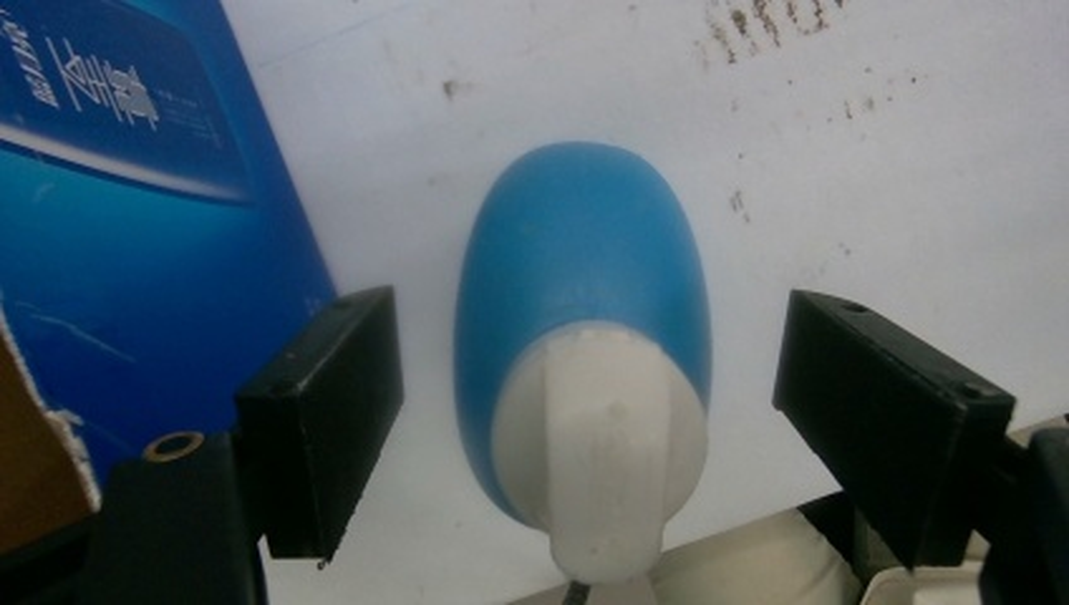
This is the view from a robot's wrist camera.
Tell me the distance between the camera and the white cap. -> about 74 millimetres
Tell me the width of the white cap in the real world. -> about 32 millimetres
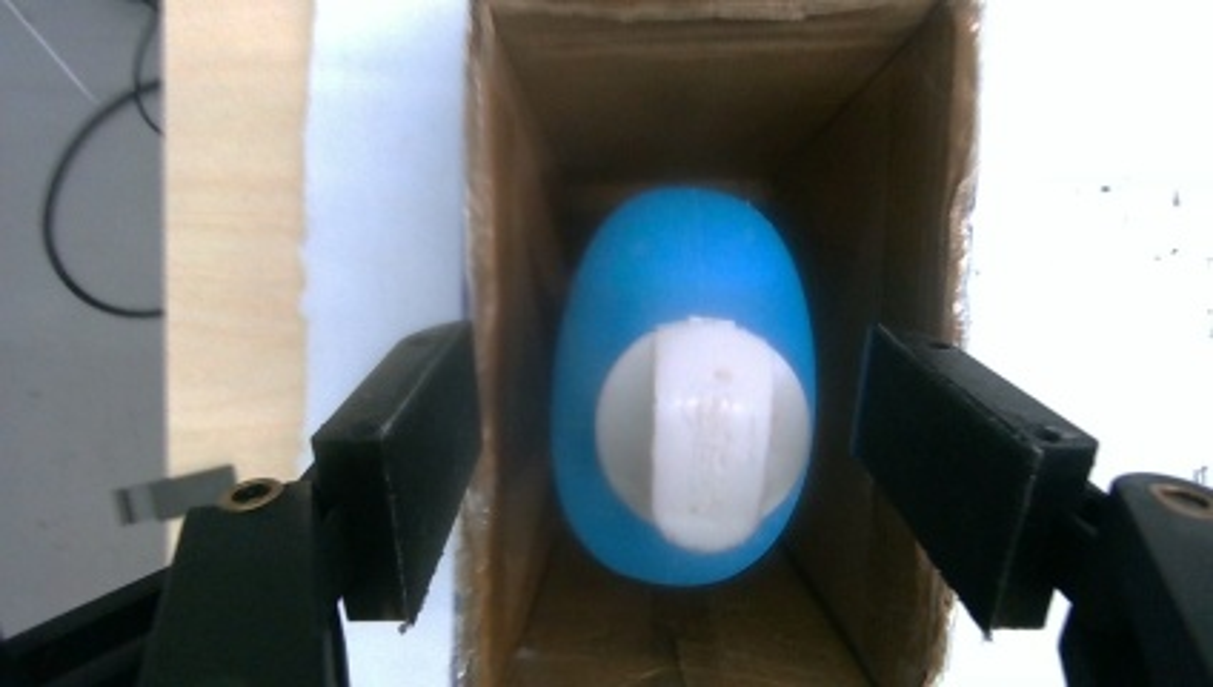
Tell me the distance between the camera and the white cap. -> about 87 millimetres
